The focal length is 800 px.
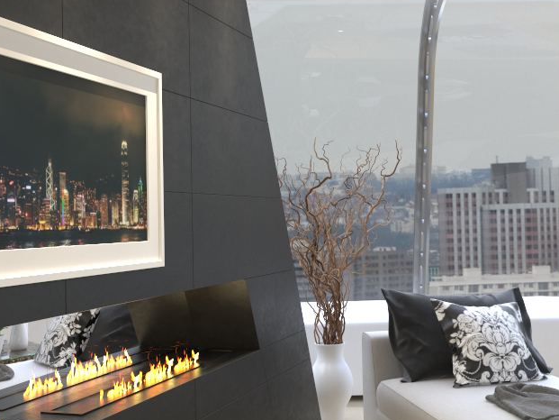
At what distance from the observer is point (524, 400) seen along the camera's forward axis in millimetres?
4127

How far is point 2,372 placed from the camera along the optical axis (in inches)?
118

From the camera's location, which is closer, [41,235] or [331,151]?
[41,235]

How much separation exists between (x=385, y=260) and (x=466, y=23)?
2070 mm

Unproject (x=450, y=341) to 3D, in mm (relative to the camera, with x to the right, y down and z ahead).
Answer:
(1051, 805, 4870)

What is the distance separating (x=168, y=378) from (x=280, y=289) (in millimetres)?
1227

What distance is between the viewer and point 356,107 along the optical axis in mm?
6448

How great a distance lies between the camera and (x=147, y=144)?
3260 millimetres

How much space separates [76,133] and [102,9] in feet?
1.68

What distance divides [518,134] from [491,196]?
56 centimetres

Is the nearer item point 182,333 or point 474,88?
point 182,333

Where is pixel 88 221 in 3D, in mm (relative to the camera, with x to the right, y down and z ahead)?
(-674, 39, 2869)

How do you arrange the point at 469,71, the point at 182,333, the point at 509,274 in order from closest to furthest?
the point at 182,333 < the point at 469,71 < the point at 509,274

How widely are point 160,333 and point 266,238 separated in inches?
32.2

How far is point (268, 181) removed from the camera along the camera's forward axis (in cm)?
459

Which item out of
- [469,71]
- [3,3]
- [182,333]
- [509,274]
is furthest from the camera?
[509,274]

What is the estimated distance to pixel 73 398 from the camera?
3302mm

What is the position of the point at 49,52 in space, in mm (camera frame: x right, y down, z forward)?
(-756, -517, 2661)

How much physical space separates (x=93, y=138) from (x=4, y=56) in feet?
1.69

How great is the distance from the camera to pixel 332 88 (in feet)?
21.0

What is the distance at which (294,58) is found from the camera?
6.33m

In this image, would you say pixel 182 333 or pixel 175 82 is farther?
pixel 182 333

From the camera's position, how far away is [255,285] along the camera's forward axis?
4358 mm
